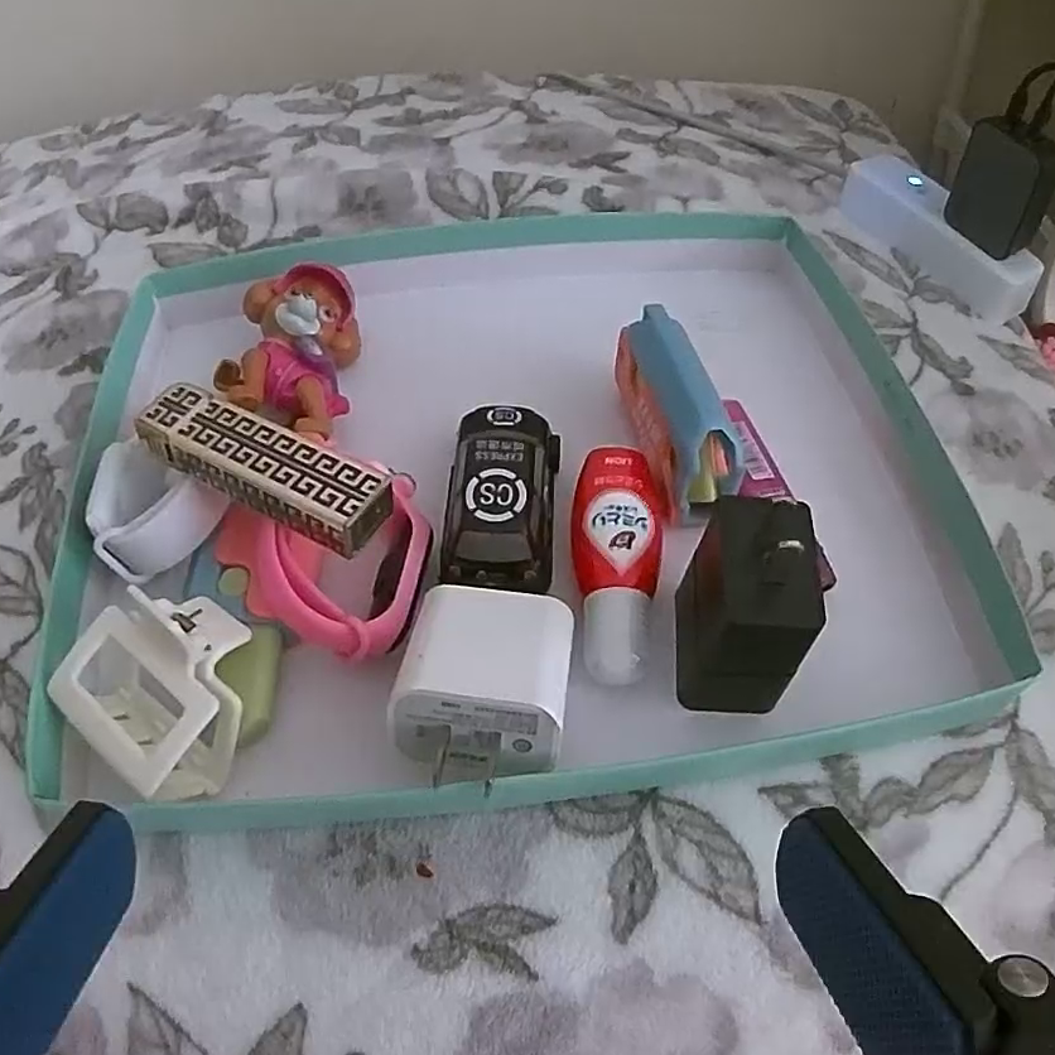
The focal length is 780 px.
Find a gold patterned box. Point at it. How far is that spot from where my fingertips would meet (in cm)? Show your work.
Where the fingertips would meet: at (456, 796), depth ≈ 12.9 cm
Gold patterned box: at (266, 470), depth ≈ 20.0 cm
Ahead = object depth − fingertip depth = 20.0 − 12.9 = 7.1 cm
Right of the fingertips ≈ -4.9 cm
Down from the fingertips ≈ -6.6 cm
Total distance = √(ahead² + right² + down²) = √(7.1² + (-4.9)² + (-6.6)²) = 10.9 cm
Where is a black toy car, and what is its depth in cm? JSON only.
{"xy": [500, 501], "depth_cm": 22.0}
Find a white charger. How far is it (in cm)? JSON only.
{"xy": [483, 690], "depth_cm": 17.9}
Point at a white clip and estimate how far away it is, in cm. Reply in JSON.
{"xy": [153, 703], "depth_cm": 20.1}
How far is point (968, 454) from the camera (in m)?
0.260
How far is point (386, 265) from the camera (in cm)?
31.2
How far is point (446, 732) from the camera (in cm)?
18.5
